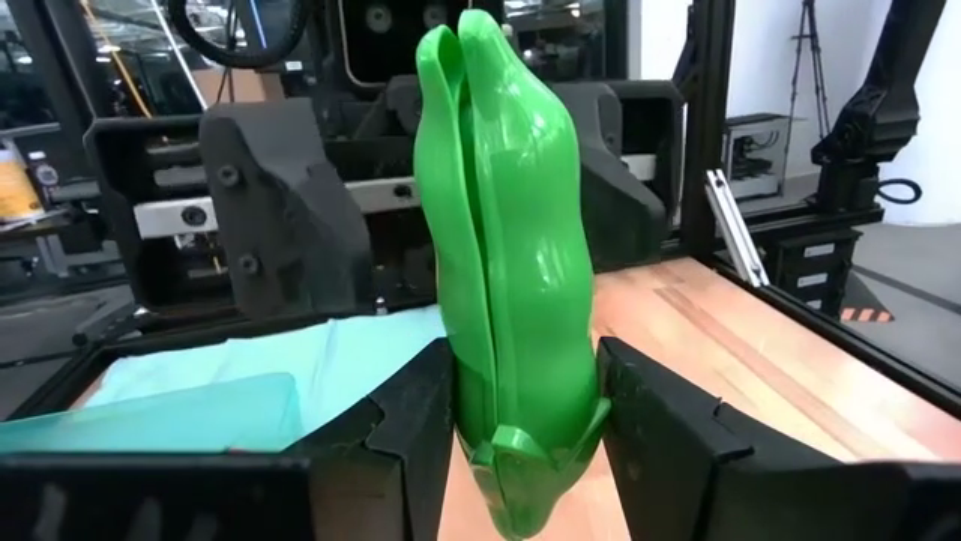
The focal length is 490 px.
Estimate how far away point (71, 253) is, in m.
2.328
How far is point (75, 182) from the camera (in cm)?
82.0
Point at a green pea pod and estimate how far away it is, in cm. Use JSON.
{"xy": [496, 149], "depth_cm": 7.8}
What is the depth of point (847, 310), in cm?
190.2
